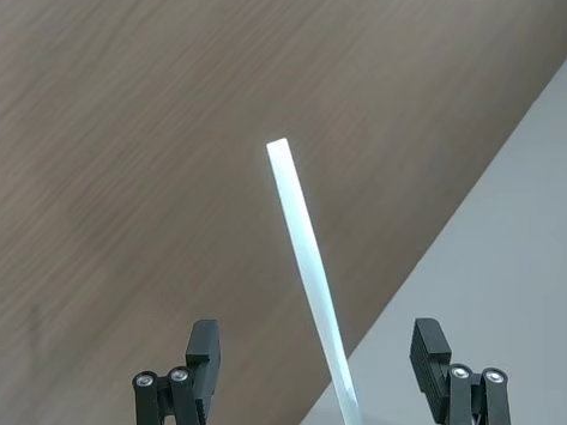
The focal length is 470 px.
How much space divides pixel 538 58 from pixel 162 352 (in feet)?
2.477

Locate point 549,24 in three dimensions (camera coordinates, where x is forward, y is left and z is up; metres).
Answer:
(0.755, -0.429, 0.303)

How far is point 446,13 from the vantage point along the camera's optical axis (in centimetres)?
52.5

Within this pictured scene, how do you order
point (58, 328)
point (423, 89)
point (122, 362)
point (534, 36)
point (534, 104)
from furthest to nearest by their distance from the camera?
point (534, 104) > point (534, 36) > point (423, 89) > point (122, 362) > point (58, 328)

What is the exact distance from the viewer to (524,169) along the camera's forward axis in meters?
0.767

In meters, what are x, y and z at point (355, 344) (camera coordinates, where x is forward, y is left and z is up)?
(0.788, -0.122, -0.224)

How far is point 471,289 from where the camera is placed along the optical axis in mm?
719

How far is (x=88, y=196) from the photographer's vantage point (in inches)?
12.59

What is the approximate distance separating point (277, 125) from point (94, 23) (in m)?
0.178

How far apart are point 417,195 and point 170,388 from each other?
592 mm

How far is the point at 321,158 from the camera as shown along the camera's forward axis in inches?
19.04

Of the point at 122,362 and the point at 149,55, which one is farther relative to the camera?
the point at 122,362

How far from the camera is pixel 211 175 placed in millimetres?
390

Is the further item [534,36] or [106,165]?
[534,36]

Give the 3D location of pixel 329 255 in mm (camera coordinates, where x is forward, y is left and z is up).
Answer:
(583, -57, -54)

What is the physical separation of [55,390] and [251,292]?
20.6cm

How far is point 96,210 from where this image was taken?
328 mm

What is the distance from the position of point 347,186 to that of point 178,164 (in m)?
0.234

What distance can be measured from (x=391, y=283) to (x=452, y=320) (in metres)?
0.109

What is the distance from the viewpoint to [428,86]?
22.40 inches

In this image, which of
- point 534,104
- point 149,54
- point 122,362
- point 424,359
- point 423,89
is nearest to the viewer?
point 424,359

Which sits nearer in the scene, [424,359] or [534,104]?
[424,359]

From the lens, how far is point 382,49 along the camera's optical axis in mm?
476
